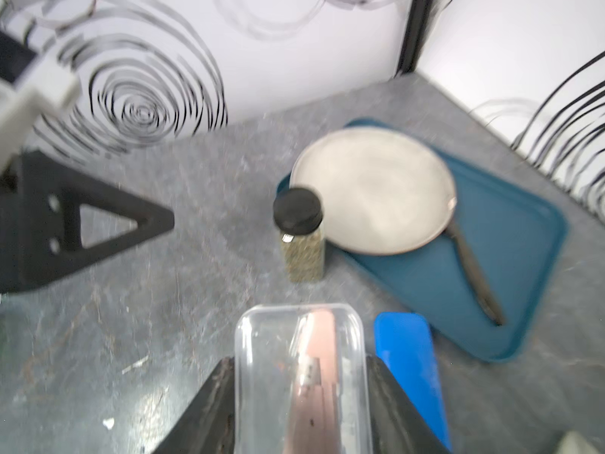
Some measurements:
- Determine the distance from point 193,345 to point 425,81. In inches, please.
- A straight line from point 193,345 to point 425,81 would be 22.3 in long.
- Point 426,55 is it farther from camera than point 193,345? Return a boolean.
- true
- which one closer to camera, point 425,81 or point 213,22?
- Between point 213,22 and point 425,81, the nearer to the camera turns out to be point 213,22.
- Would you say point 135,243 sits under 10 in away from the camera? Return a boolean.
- true
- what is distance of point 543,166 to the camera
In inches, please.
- From where the picture was taken, point 543,166 is about 15.1 in away.
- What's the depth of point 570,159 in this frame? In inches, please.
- Point 570,159 is at a depth of 13.9 in.
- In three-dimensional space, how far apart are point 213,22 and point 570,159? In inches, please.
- Measured point to point, point 213,22 and point 570,159 are 21.9 in apart.
